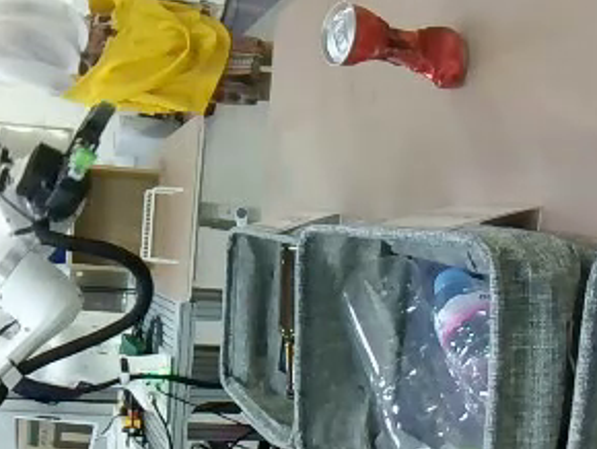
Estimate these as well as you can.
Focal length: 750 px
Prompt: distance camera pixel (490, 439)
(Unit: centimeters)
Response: About 40.8 cm from the camera.

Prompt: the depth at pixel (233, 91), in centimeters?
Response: It's roughly 259.9 cm from the lens.

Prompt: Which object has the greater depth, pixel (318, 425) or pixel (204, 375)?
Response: It's pixel (204, 375).

